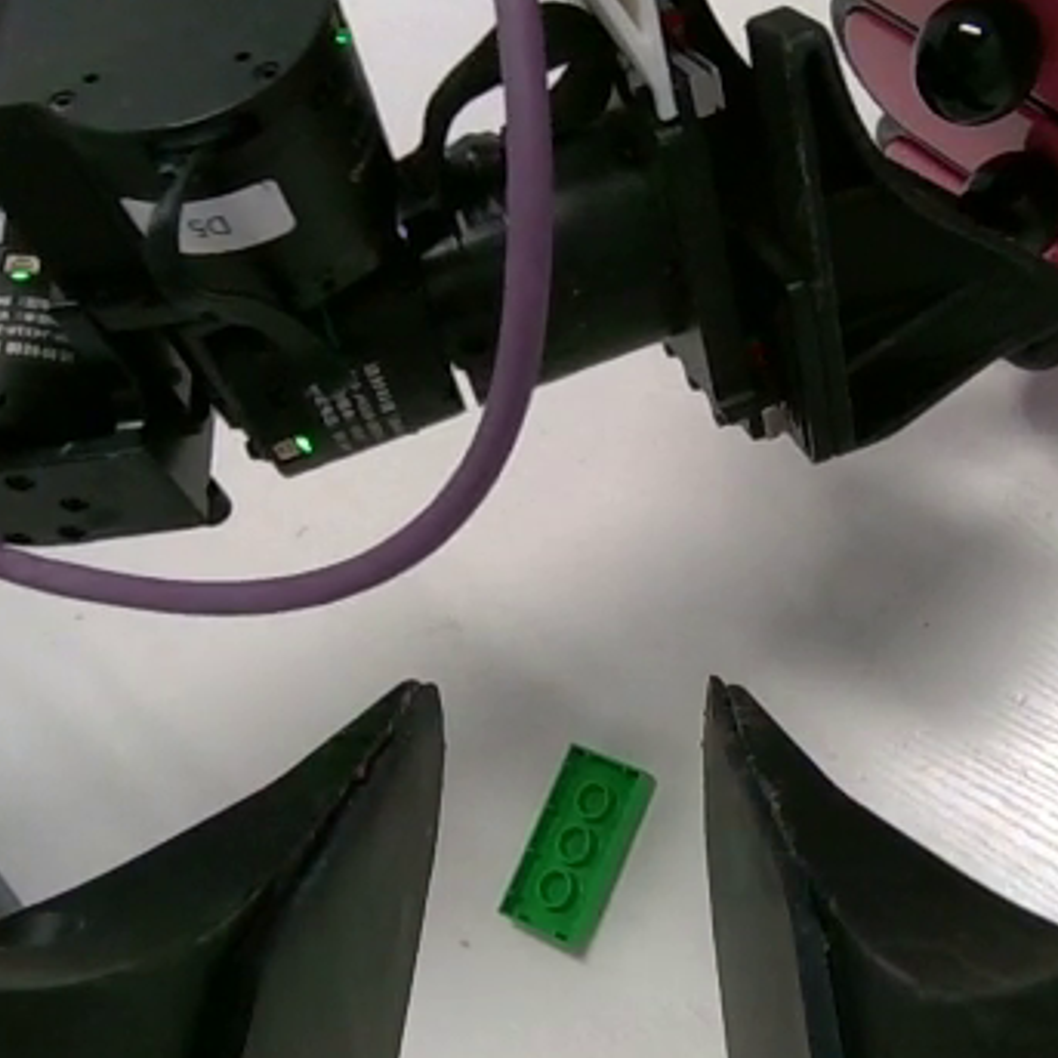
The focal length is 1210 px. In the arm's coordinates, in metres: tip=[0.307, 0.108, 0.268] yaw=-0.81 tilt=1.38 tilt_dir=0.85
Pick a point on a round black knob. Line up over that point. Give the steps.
Round black knob: pixel (976, 63)
Going straight down, the gripper lands at: (948, 990)
Gap right in the picture ≈ 0.056 m
Gap up in the picture ≈ 0.188 m
Picture right, in the arm's axes = (cos(yaw), sin(yaw)) = (cos(-0.81), sin(-0.81)) = (0.689, -0.724)
Picture up, in the arm's axes = (-sin(yaw), cos(yaw)) = (0.724, 0.689)
Move = gap right · picture right + gap up · picture up = 0.056 · (0.689, -0.724) + 0.188 · (0.724, 0.689) = (0.175, 0.089) m
New position = tip + move = (0.307, 0.108) + (0.175, 0.089) = (0.482, 0.197) m
Distance to move = √(0.175² + 0.089²) = 0.196 m
Lined up before the move (within 0.02 m)? 0.196 ≥ 0.02, so no
